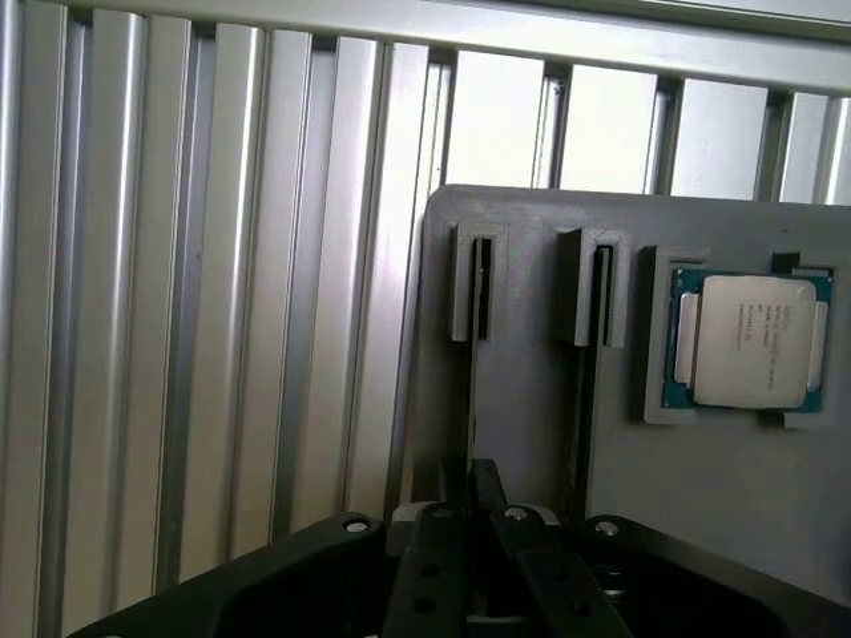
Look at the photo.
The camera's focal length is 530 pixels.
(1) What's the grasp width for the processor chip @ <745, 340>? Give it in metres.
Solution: 0.038 metres
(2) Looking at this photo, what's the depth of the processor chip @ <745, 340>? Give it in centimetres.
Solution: 16.4 centimetres
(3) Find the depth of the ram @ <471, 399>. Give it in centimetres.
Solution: 16.2 centimetres
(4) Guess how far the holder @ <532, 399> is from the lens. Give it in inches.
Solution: 6.9 inches
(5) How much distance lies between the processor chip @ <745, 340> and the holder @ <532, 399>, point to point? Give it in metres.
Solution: 0.069 metres
